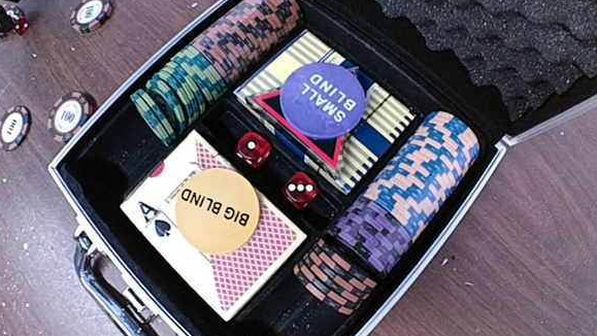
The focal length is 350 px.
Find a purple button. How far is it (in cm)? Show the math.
Pixel: (324, 99)
Opposite edges: (280, 101), (365, 101)
Apparent size = 365 - 280 = 85 px
Physical size: about 4.6 cm
Depth = focal length * physical size / apparent size = 350 * 4.6 / 85 = 18.9 cm
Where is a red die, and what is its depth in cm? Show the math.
Pixel: (300, 190)
Opposite edges: (289, 179), (310, 200)
Apparent size = sqrt((310 - 289)^2 + (200 - 179)^2) = 30 px
Physical size: about 1.7 cm
Depth = focal length * physical size / apparent size = 350 * 1.7 / 30 = 19.8 cm
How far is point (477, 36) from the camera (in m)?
0.150
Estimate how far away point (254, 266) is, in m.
0.180
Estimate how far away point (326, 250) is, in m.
0.170
